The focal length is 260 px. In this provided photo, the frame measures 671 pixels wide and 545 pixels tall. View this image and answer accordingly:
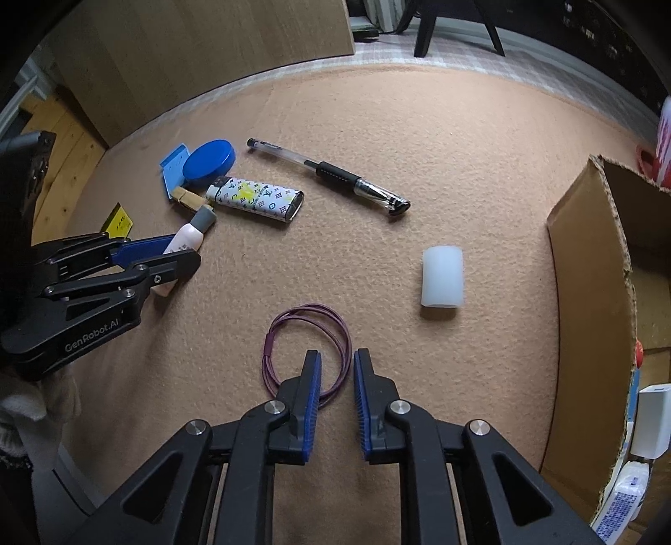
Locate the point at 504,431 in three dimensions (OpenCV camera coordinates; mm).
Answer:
(87, 73, 99)

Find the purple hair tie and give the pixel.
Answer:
[306, 350]

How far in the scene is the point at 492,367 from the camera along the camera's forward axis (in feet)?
0.363

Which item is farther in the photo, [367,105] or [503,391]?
[367,105]

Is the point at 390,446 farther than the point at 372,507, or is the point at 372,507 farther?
the point at 372,507

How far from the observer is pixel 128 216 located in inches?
8.46

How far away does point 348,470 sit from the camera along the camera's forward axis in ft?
0.366

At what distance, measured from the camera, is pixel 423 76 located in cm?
18.0

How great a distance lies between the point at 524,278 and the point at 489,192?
0.059m

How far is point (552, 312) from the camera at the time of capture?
0.109m

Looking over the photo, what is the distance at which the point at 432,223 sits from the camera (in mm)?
138

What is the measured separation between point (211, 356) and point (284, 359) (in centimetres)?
5.1

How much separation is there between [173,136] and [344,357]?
34.0 cm

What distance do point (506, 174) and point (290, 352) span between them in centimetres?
18.1

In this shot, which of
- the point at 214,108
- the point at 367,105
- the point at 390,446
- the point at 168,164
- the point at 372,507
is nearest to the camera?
the point at 390,446

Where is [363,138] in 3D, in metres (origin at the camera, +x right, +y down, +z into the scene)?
(0.019, -0.112, 0.167)

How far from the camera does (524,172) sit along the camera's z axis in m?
0.134

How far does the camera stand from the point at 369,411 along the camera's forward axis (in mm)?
77
